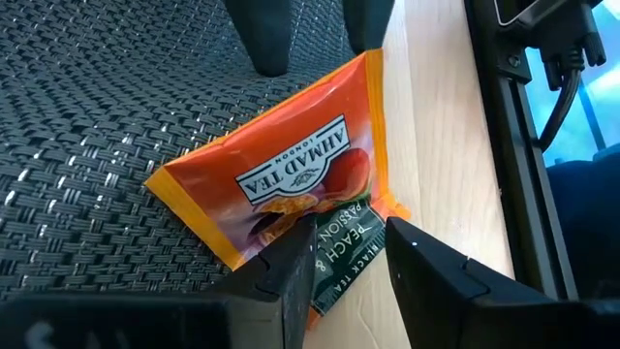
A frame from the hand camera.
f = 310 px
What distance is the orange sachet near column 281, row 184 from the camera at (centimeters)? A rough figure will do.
9 centimeters
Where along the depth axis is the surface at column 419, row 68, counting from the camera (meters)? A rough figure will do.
0.17 meters
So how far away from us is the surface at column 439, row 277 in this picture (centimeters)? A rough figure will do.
7 centimeters
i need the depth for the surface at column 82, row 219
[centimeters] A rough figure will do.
8 centimeters
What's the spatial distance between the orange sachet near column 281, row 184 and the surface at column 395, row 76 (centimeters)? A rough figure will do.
11 centimeters
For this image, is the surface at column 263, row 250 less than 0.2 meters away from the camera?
Yes
